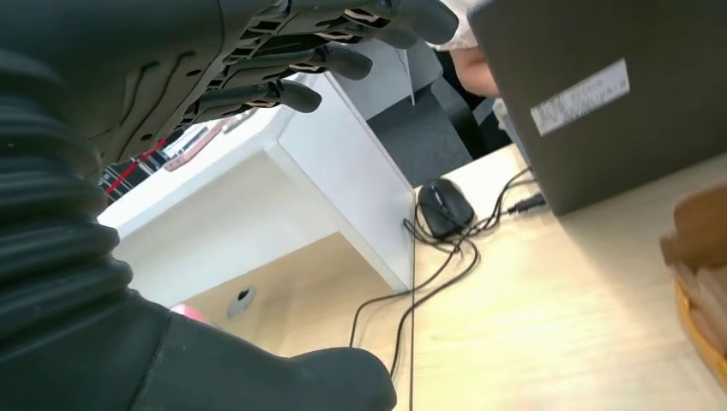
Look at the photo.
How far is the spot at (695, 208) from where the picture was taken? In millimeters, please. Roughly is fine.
180
